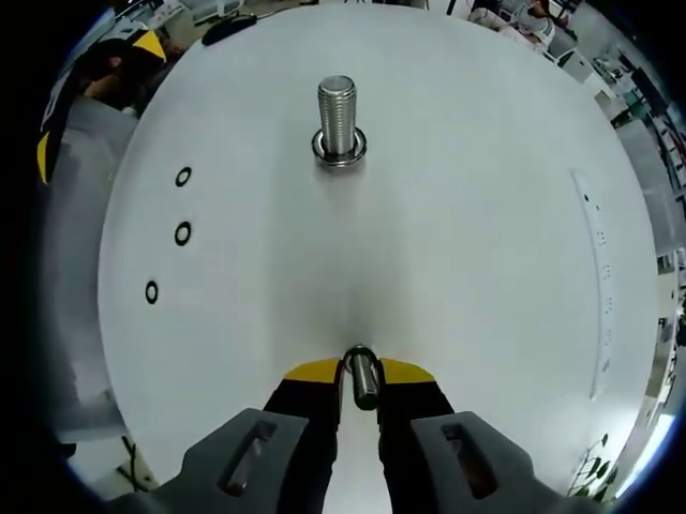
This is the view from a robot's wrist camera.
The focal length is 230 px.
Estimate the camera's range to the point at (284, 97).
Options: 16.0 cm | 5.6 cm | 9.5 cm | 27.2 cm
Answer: 16.0 cm
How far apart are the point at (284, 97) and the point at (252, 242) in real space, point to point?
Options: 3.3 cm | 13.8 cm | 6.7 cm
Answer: 13.8 cm
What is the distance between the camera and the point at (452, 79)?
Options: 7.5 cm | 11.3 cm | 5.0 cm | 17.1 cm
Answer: 17.1 cm
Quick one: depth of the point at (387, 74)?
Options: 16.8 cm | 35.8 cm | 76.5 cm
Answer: 16.8 cm
